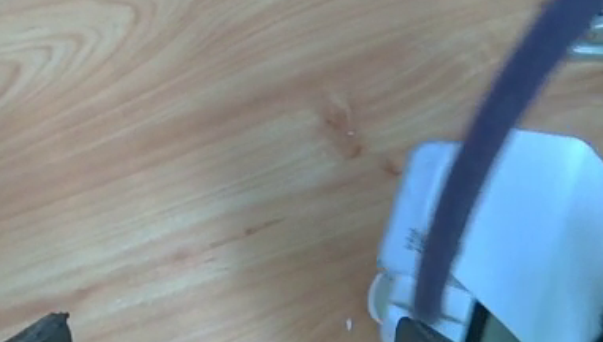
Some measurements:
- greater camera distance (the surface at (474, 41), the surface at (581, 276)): The surface at (474, 41).
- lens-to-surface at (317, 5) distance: 36 cm.
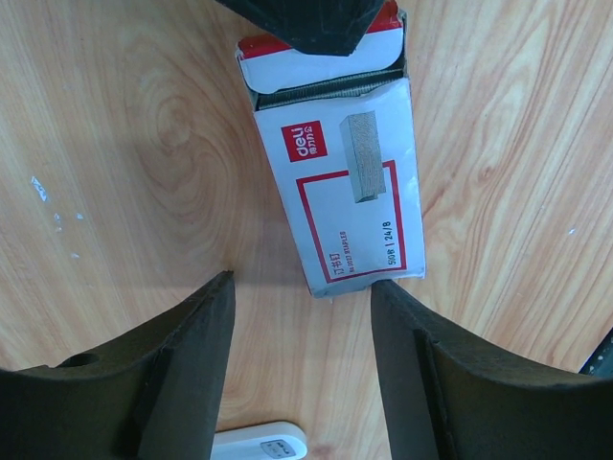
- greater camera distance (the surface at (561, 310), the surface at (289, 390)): The surface at (289, 390).
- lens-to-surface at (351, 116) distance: 10 cm.
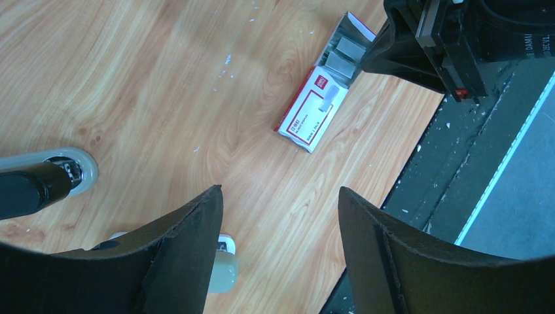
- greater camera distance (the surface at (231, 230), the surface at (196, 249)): The surface at (231, 230).
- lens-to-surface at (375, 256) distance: 9 cm.
